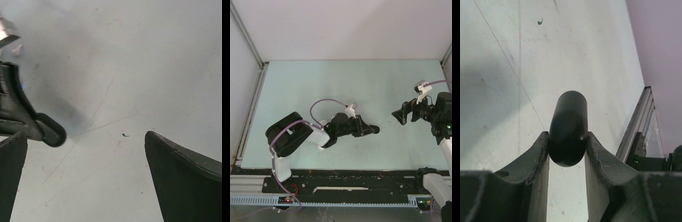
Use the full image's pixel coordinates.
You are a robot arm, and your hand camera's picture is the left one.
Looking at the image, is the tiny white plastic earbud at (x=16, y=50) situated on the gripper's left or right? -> left
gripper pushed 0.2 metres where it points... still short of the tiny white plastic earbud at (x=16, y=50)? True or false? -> true
